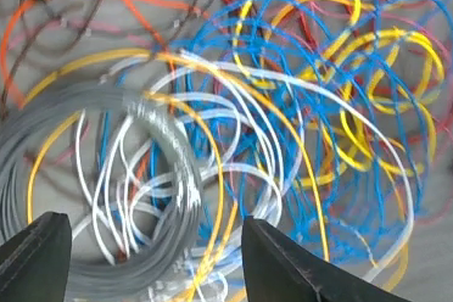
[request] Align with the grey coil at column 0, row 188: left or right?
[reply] left
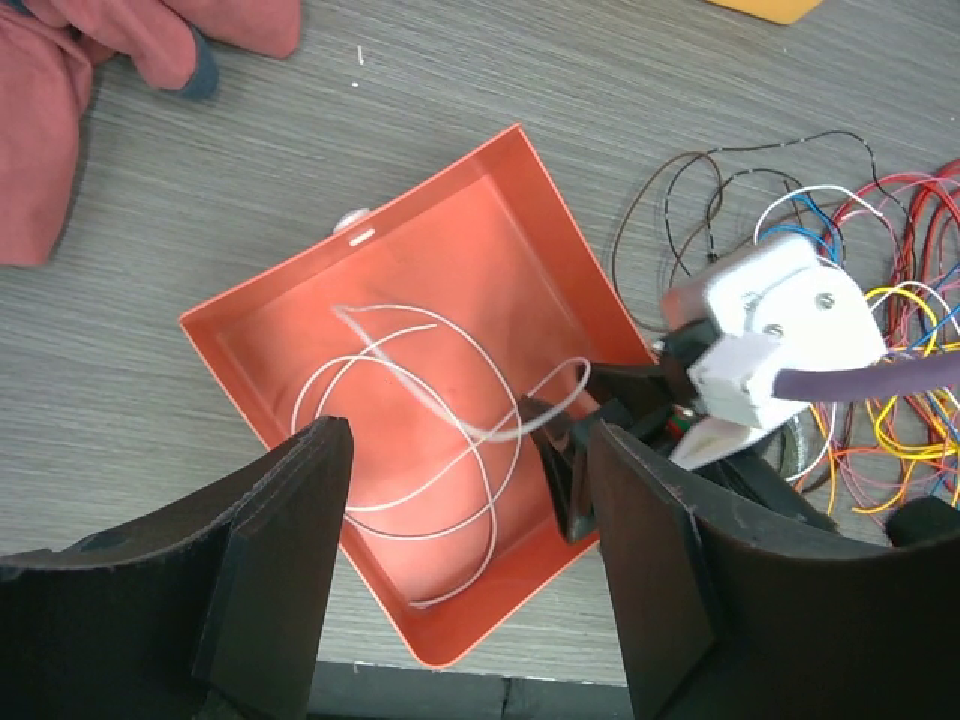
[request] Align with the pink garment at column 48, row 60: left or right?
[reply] left
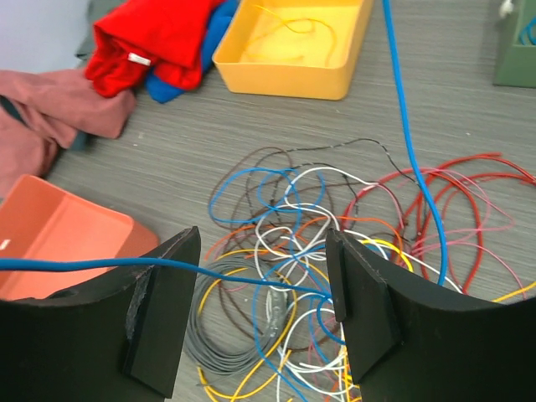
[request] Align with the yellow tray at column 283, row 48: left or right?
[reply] right
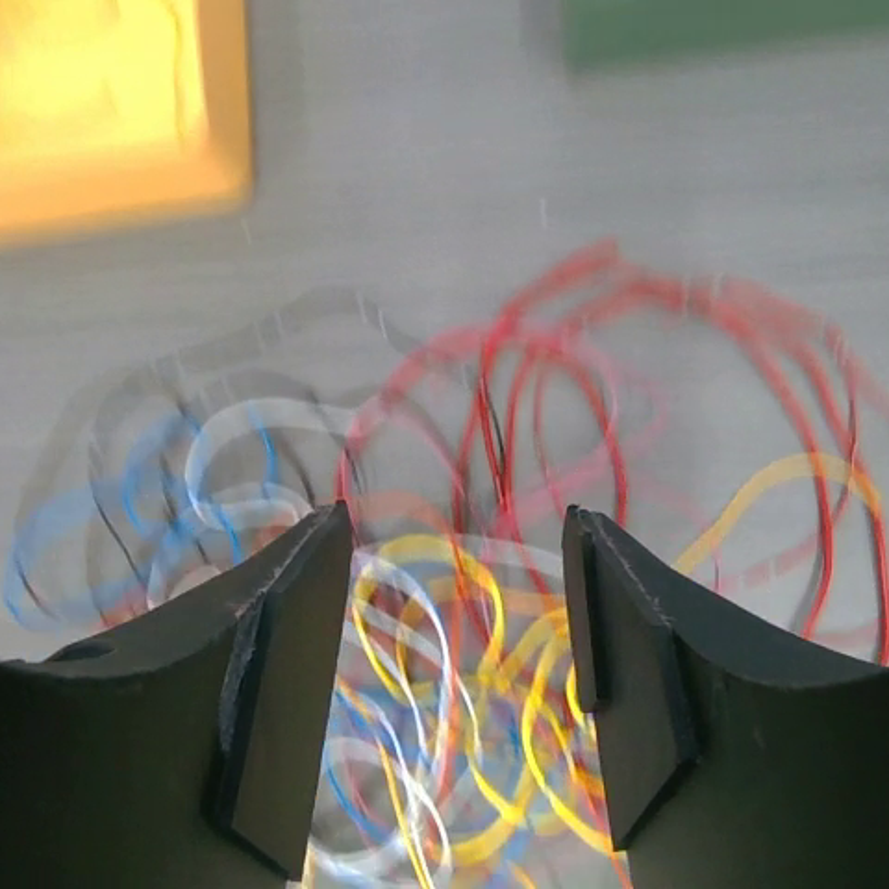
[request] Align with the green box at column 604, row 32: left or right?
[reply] right
